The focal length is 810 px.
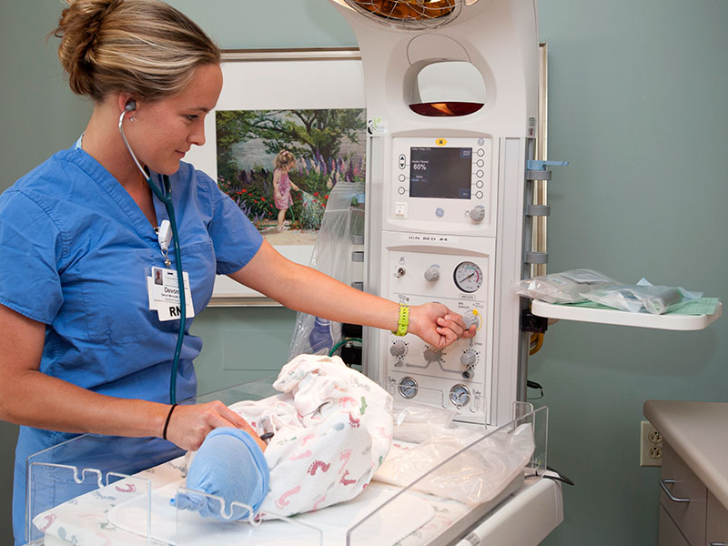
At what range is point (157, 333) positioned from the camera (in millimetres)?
1336

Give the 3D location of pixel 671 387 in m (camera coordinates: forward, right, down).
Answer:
(2.20, 0.83, 0.31)

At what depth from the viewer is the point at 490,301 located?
1.59 meters

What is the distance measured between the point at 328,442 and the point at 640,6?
5.09 feet

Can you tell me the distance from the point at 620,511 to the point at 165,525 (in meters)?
1.57

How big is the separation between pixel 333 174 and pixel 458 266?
78 cm

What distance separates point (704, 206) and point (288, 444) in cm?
148

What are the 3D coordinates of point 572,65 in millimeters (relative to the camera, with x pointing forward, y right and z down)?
(2135, 547, -542)

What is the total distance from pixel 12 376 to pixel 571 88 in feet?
5.13

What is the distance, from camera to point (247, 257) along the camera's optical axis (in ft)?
5.31

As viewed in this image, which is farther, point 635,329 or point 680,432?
point 635,329

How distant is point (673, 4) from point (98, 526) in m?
1.84

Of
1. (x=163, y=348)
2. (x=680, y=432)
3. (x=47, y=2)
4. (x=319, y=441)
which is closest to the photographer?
(x=319, y=441)

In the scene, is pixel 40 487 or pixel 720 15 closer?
pixel 40 487

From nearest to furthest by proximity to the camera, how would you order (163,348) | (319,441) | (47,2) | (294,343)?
(319,441)
(163,348)
(294,343)
(47,2)

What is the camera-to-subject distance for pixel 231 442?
105cm

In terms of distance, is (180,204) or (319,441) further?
(180,204)

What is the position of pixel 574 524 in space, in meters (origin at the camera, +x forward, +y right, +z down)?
(2.27, 0.59, 0.70)

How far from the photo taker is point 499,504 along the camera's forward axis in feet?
4.39

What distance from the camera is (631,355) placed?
220cm

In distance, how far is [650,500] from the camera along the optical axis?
88.5 inches

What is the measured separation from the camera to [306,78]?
2267 mm

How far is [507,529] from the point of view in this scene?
1294 millimetres
